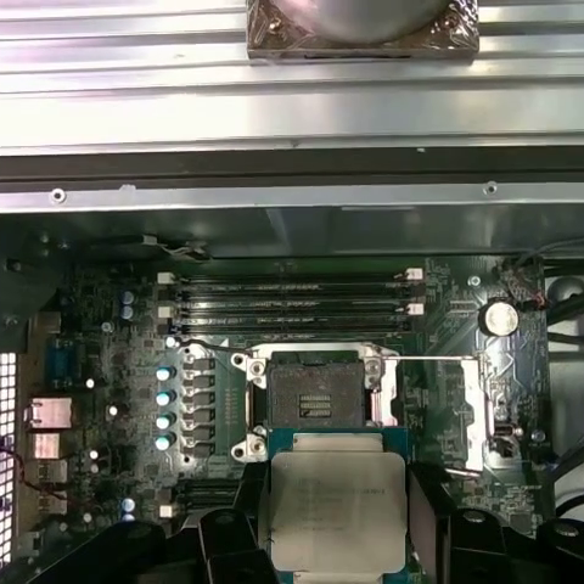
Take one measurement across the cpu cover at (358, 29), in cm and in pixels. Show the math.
Actual size ≈ 15.5 cm
Edge pixels: (248, 29), (477, 29)
Size in the image = 477 - 248 = 229 px
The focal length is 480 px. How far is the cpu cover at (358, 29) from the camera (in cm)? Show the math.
Depth = focal length × actual size / size in the image = 480 × 15.5 / 229 = 32.5 cm
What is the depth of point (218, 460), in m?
0.293
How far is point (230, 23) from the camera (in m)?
0.338
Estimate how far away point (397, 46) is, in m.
0.326
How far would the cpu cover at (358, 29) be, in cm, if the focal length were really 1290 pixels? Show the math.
Depth = focal length × actual size / size in the image = 1290 × 15.5 / 229 = 87.3 cm
